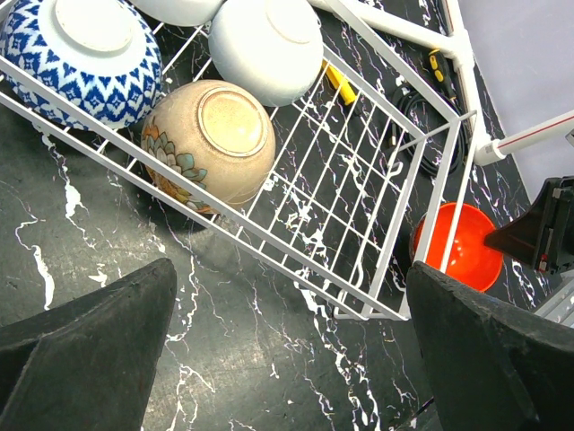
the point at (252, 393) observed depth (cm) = 36.8
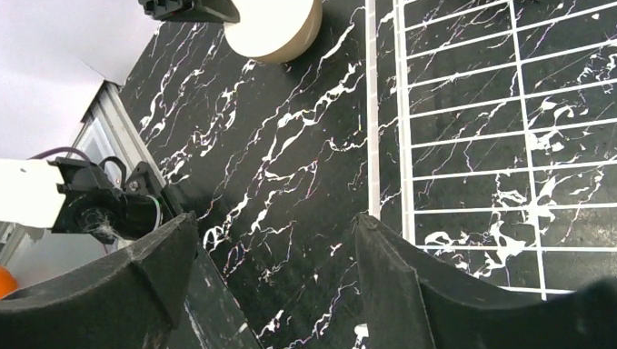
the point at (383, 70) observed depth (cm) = 39.6
